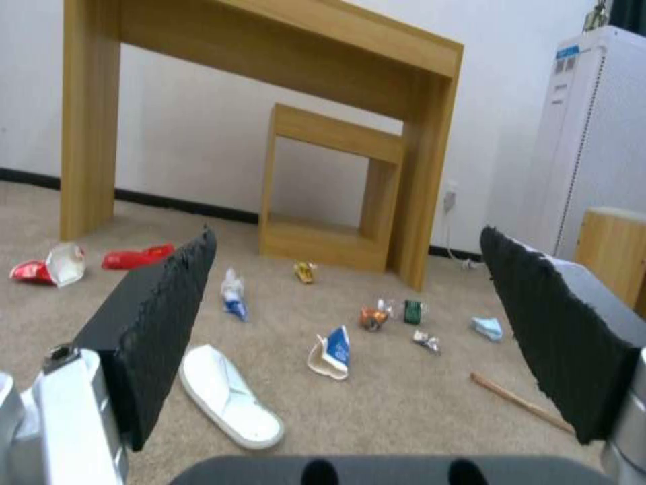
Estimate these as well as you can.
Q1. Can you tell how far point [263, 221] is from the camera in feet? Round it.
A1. 4

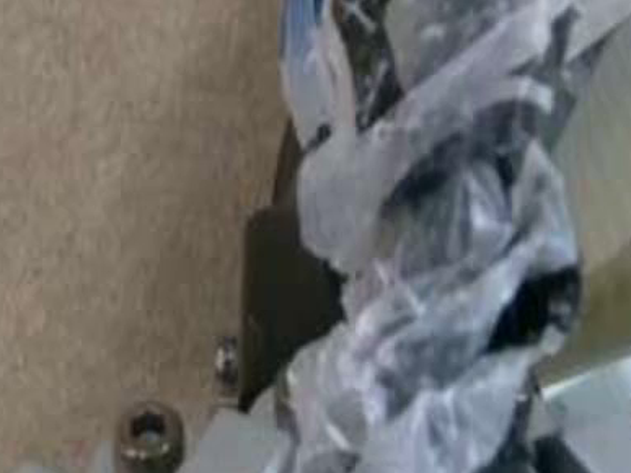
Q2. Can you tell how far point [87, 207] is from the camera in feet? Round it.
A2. 1

